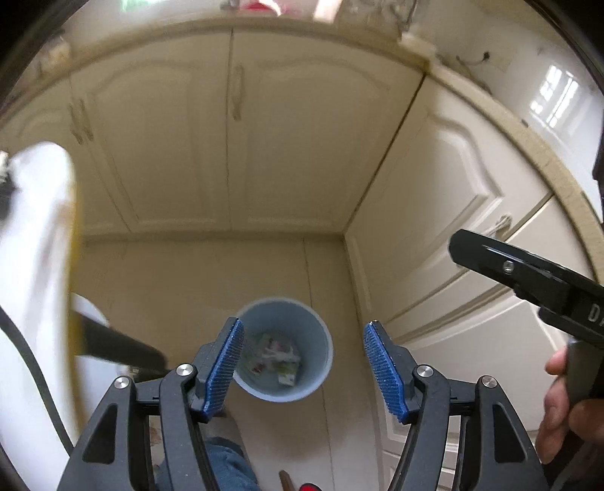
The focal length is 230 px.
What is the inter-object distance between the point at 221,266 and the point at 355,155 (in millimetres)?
575

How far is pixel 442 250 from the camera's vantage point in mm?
460

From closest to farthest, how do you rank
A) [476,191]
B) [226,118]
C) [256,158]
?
[476,191]
[226,118]
[256,158]

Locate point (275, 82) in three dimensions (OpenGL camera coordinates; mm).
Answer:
(-55, 378, -401)

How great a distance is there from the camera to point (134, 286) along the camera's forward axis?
2.375 ft

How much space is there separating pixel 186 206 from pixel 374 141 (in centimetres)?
58.2

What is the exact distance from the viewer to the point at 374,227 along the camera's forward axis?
2.424ft

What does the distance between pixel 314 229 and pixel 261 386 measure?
55.8cm

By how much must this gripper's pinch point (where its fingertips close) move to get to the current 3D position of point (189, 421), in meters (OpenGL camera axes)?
(-0.033, -0.012, 0.075)

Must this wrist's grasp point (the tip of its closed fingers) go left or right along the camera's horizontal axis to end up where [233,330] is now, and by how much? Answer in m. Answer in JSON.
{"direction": "left", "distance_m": 0.032}

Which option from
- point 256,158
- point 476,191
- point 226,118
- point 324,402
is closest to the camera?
point 476,191

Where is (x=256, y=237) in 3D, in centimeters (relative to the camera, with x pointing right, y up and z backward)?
(-16.6, 9.5, -88.2)

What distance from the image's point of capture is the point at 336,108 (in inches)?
18.58

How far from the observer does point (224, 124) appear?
475 mm

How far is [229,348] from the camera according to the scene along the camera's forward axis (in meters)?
0.10

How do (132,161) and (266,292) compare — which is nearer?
(132,161)

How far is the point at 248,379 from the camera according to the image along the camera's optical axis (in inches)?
22.00

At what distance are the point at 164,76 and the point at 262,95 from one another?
0.23 meters

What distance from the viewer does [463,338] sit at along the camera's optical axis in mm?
395

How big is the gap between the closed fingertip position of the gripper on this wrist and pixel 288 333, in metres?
0.56

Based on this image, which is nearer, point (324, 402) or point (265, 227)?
point (324, 402)

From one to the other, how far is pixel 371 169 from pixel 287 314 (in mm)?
469

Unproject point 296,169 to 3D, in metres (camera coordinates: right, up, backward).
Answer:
(-0.016, 0.255, -0.627)

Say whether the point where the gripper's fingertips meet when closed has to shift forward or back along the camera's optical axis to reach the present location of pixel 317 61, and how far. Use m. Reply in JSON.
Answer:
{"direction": "forward", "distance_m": 0.237}

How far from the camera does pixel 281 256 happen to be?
0.90 meters

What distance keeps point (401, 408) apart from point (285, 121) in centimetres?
57.3

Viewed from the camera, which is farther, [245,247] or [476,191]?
[245,247]
